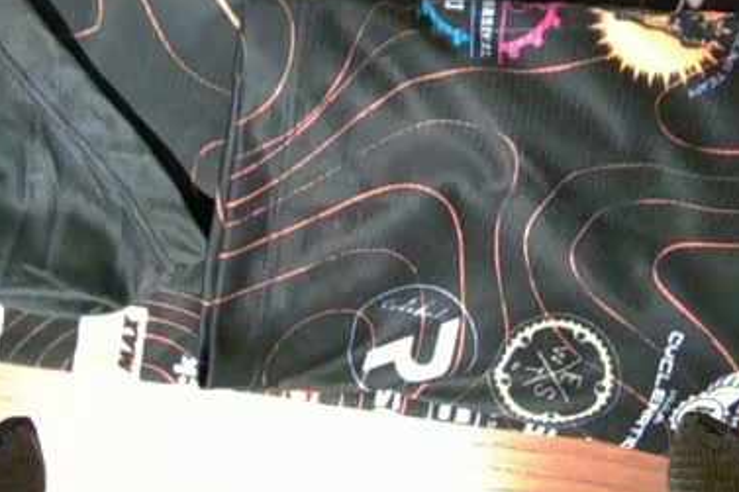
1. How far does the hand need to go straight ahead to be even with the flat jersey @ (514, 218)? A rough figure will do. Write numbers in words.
eleven centimetres
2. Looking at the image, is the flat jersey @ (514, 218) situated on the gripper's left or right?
right
